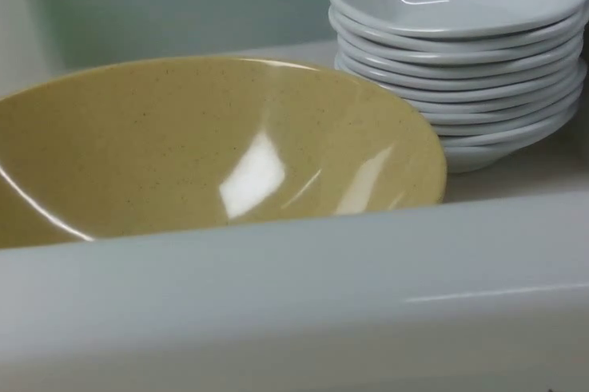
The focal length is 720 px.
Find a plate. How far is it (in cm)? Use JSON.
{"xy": [434, 9], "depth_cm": 42.3}
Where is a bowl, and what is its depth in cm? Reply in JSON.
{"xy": [150, 146], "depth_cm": 36.5}
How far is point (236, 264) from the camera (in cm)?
13.7
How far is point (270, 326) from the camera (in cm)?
13.1
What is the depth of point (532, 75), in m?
0.360
